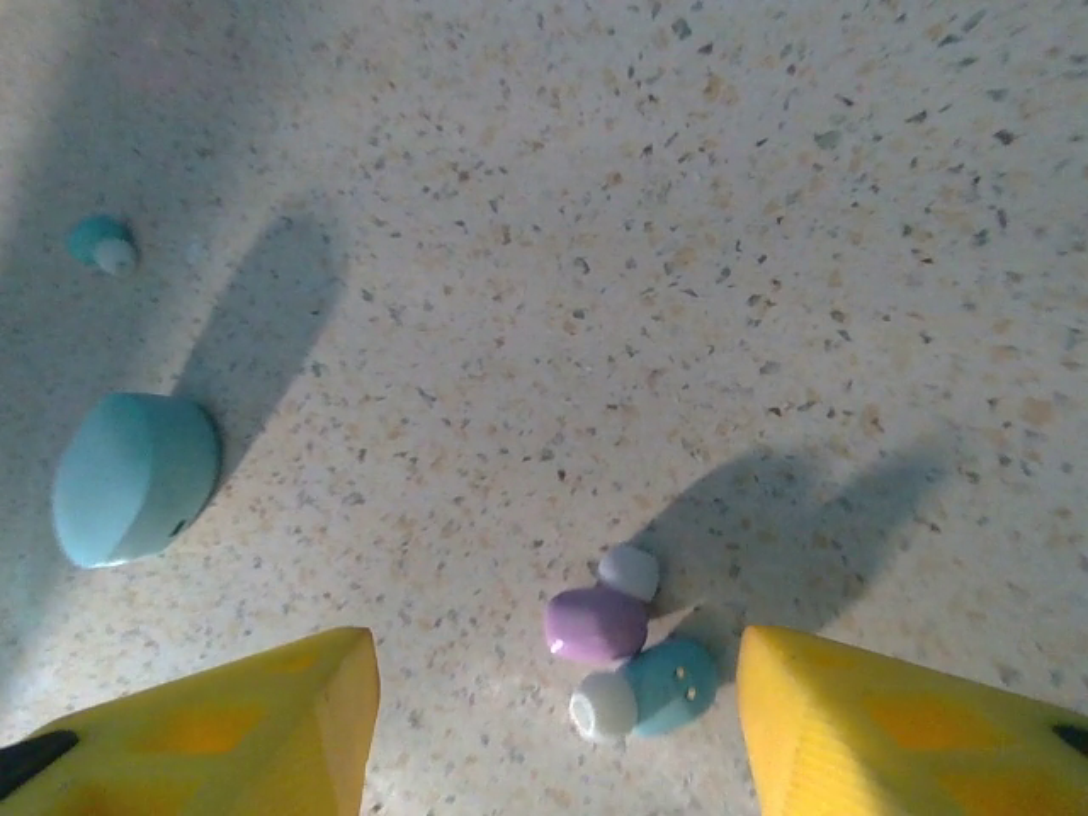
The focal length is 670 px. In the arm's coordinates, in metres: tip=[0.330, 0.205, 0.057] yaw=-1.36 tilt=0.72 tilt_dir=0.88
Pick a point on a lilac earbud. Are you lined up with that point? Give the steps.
Lilac earbud: pixel (595, 624)
Where the gripper would land if lowered vertically: (651, 612)
Error right in the image ≈ -0.010 m
Error up in the image ≈ -0.002 m
Image right, in the arm's axes = (cos(yaw), sin(yaw)) = (cos(-1.36), sin(-1.36)) = (0.209, -0.978)
Image up, in the arm's axes = (-sin(yaw), cos(yaw)) = (0.978, 0.209)
Move = error right × image right + error up × image up = -0.010 × (0.209, -0.978) + (-0.002) × (0.978, 0.209) = (-0.004, 0.009) m
Target = tip + move = (0.330, 0.205) + (-0.004, 0.009) = (0.326, 0.214) m
Distance to move = √((-0.004)² + 0.009²) = 0.010 m
Lined up (within 0.02 m)? 0.010 < 0.02, so yes
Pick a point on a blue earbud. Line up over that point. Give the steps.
Blue earbud: pixel (672, 685)
Where the gripper would land if lowered vertically: (651, 612)
Error right in the image ≈ 0.005 m
Error up in the image ≈ -0.012 m
Image right, in the arm's axes = (cos(yaw), sin(yaw)) = (cos(-1.36), sin(-1.36)) = (0.209, -0.978)
Image up, in the arm's axes = (-sin(yaw), cos(yaw)) = (0.978, 0.209)
Move = error right × image right + error up × image up = 0.005 × (0.209, -0.978) + (-0.012) × (0.978, 0.209) = (-0.011, -0.007) m
Target = tip + move = (0.330, 0.205) + (-0.011, -0.007) = (0.319, 0.198) m
Distance to move = √((-0.011)² + (-0.007)²) = 0.013 m
Lined up to begin with (within 0.02 m)? 0.013 < 0.02, so yes
